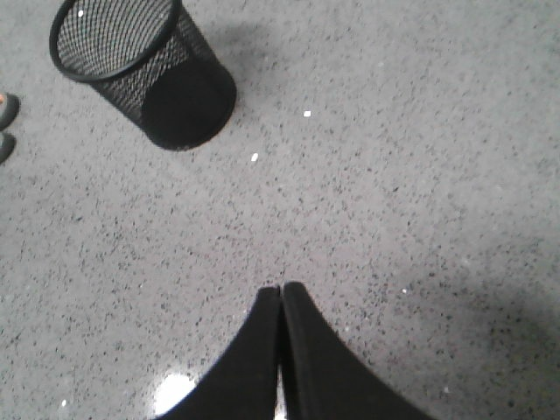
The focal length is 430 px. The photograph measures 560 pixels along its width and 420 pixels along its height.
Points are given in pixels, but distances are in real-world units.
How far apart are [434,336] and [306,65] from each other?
0.690ft

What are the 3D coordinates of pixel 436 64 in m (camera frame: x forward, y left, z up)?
(0.297, -0.105, 0.094)

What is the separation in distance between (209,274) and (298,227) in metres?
0.07

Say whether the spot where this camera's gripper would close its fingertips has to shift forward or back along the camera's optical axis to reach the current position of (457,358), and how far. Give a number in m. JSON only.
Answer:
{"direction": "forward", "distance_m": 0.114}

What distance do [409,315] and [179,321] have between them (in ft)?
0.48

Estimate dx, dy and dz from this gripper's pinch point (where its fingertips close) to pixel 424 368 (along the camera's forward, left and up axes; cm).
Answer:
(11.7, -7.6, -5.9)

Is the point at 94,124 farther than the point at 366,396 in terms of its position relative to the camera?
Yes

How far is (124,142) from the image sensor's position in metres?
0.35

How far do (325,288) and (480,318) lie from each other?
0.284 ft

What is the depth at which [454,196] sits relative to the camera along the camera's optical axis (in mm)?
262

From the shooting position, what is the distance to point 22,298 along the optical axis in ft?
1.07

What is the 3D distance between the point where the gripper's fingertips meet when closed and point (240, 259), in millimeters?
172

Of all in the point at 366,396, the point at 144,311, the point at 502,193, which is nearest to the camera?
the point at 366,396

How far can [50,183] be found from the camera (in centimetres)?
36.0

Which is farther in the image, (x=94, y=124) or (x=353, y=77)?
(x=94, y=124)

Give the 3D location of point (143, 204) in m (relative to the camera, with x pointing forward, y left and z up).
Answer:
(0.325, 0.105, -0.003)

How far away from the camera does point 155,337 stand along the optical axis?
28.4 cm

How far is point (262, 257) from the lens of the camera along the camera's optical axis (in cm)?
28.3

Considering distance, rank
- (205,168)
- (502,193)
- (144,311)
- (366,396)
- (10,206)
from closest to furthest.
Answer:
(366,396), (502,193), (144,311), (205,168), (10,206)

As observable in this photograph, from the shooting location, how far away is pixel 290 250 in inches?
10.99

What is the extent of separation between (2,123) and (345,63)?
313mm

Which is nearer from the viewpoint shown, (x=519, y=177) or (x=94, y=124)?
(x=519, y=177)

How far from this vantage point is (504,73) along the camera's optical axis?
280 mm

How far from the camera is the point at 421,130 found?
0.927 feet

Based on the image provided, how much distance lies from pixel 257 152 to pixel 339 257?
3.91 inches

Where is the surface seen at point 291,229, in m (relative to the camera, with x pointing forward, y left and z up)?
(0.284, -0.006, -0.019)

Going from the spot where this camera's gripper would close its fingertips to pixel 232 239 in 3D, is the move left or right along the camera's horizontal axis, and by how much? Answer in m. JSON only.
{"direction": "left", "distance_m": 0.036}
